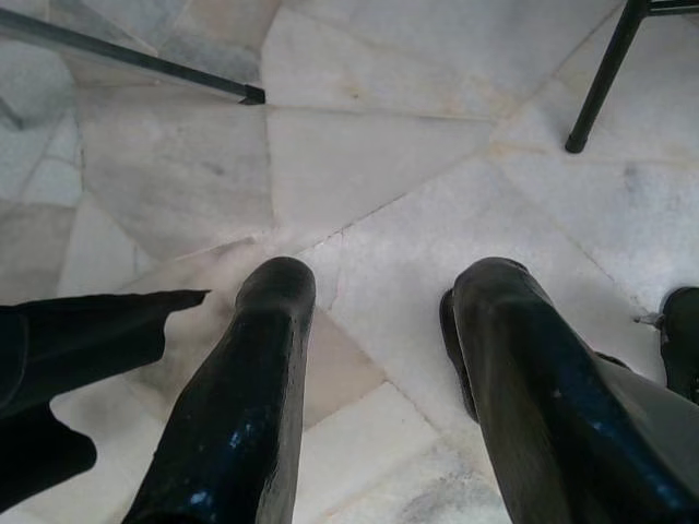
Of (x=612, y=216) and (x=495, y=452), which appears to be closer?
(x=495, y=452)

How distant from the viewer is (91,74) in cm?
67.9

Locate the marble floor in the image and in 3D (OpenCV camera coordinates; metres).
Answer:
(371, 165), at (0.031, -0.144, 0.620)

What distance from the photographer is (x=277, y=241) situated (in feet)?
2.093

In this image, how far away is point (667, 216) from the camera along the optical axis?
1.881 feet

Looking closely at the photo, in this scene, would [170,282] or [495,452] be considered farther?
[170,282]

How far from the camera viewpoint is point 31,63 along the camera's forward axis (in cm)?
69.5

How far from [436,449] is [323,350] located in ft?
0.675

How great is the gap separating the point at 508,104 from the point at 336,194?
265mm

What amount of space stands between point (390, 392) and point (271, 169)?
361 millimetres

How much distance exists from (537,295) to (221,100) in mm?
660

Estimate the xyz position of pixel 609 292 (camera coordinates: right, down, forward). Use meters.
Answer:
(0.347, 0.033, 0.583)

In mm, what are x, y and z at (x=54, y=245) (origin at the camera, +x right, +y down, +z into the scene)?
(-470, -36, 693)

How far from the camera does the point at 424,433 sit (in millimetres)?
609

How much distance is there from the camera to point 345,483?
24.65 inches

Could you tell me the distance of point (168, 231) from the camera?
2.174 ft

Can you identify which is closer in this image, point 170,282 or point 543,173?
point 543,173

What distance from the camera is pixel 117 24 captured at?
674 millimetres
